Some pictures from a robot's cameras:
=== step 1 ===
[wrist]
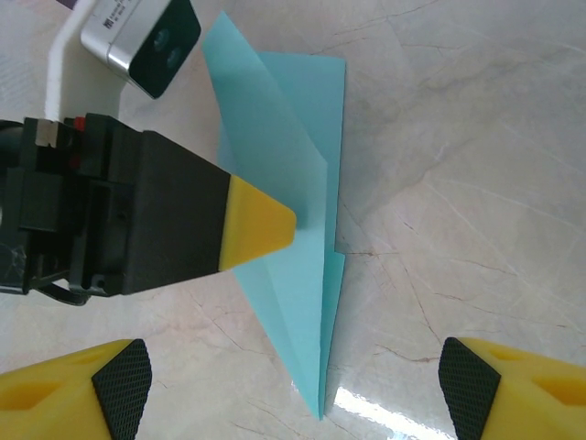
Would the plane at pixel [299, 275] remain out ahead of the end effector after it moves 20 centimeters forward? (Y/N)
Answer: N
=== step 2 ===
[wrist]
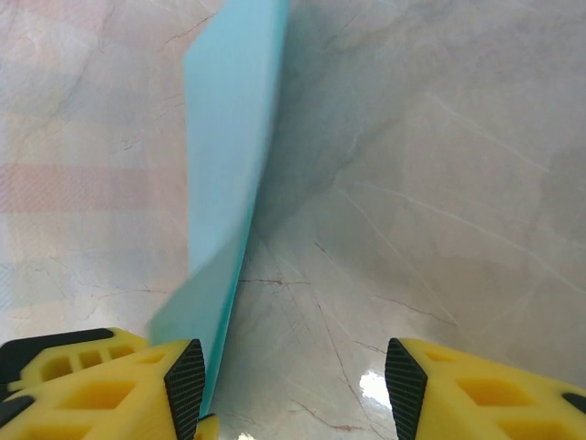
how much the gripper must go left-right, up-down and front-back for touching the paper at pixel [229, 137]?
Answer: That's 2.6 centimeters to the left, 3.8 centimeters up and 8.0 centimeters forward.
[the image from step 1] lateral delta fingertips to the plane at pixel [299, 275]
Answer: Best guess: 0.3 centimeters to the right.
